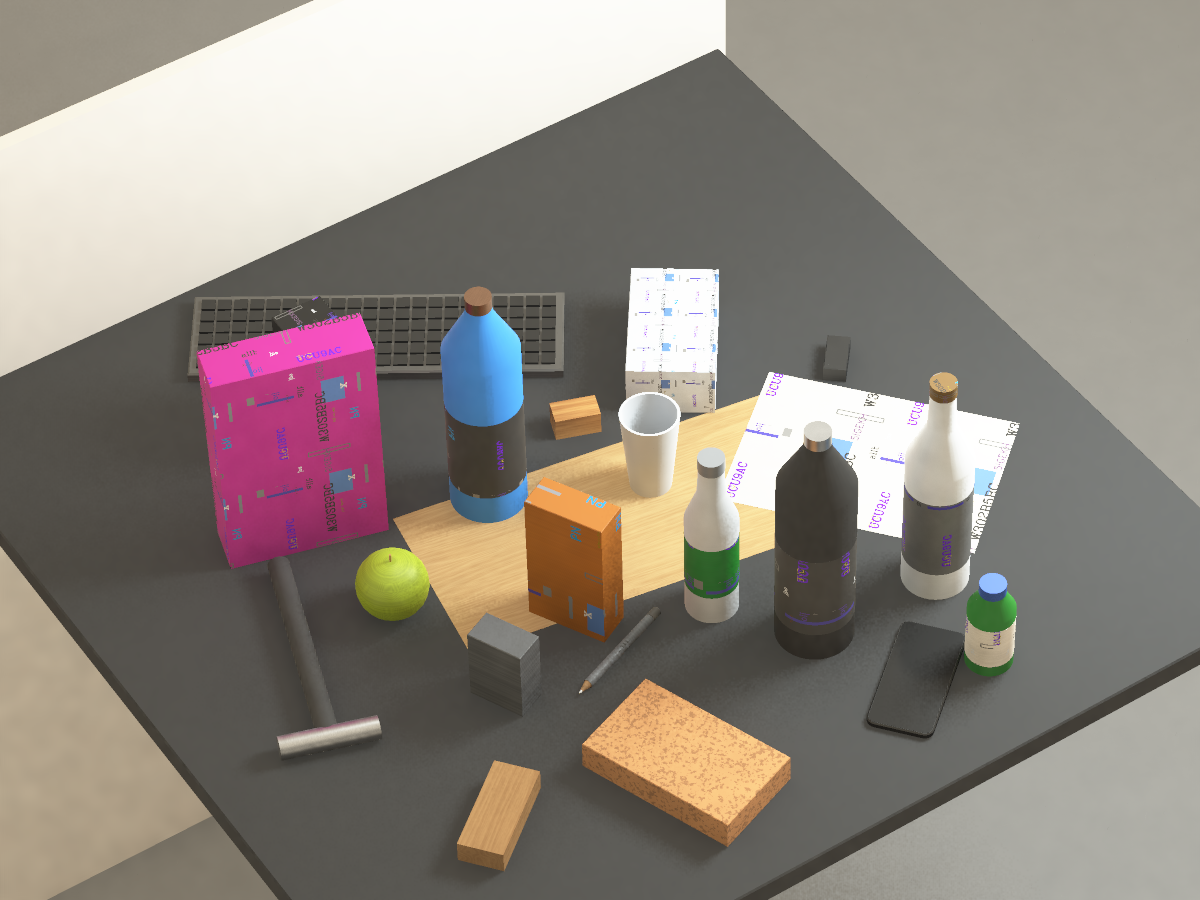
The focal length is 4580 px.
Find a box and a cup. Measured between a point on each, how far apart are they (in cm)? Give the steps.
Box: pixel (294, 439), depth ≈ 497.7 cm
Cup: pixel (650, 441), depth ≈ 507.2 cm
Gap in the image plane ≈ 38.8 cm
Depth gap = 507.2 − 497.7 = 9.5 cm
Total distance = √(gap in the image plane² + depth gap²) = √(38.8² + 9.5²) = 39.9 cm
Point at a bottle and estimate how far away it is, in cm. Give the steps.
Position in the image: (815, 548)
Edge pixels: (775, 539), (856, 541)
Apparent span = √((856 − 775)² + (541 − 539)²) = 81 px
True span ≈ 8.6 cm
Depth = focal length × true span / apparent span = 4580 × 8.6 / 81 = 486.3 cm
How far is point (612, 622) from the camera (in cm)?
500.0
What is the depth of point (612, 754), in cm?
484.3
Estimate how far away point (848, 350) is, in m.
5.279
